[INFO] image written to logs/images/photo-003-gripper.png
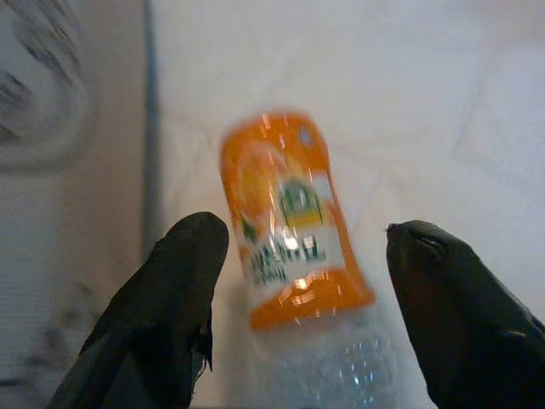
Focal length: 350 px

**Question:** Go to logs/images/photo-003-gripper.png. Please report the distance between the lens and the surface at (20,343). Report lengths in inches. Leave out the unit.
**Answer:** 3.6

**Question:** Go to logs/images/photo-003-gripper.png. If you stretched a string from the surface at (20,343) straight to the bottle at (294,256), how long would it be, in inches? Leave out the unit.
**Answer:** 3.6

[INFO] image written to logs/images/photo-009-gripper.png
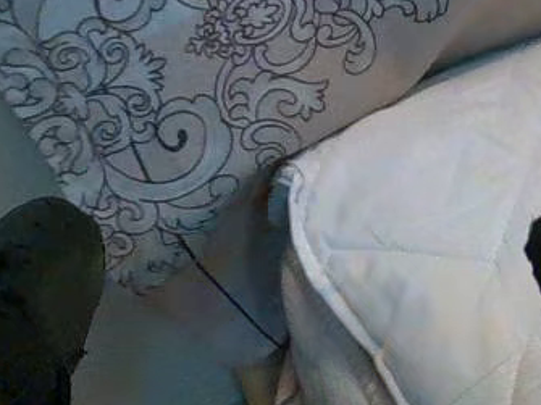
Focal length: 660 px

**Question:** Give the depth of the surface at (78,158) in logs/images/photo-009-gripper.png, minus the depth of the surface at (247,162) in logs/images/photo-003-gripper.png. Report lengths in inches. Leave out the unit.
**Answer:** 6.7

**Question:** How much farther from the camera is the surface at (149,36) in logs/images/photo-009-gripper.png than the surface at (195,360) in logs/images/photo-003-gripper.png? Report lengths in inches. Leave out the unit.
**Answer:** 9.6

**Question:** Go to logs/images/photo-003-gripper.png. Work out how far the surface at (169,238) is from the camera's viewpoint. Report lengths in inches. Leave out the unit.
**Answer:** 3.5

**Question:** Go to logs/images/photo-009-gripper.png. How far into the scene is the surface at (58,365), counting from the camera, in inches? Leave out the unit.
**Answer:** 3.2

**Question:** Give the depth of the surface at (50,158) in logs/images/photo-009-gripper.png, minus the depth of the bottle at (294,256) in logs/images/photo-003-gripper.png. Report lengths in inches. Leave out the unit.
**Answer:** 7.5

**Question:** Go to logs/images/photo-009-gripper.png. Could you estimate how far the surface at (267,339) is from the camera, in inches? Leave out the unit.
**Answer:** 19.4

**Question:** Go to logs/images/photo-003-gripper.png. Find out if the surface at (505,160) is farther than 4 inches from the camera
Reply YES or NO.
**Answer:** YES.

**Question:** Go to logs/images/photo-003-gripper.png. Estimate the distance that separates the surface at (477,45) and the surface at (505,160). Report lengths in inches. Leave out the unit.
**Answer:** 3.5

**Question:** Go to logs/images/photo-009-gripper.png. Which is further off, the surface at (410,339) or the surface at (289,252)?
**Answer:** surface at (289,252)

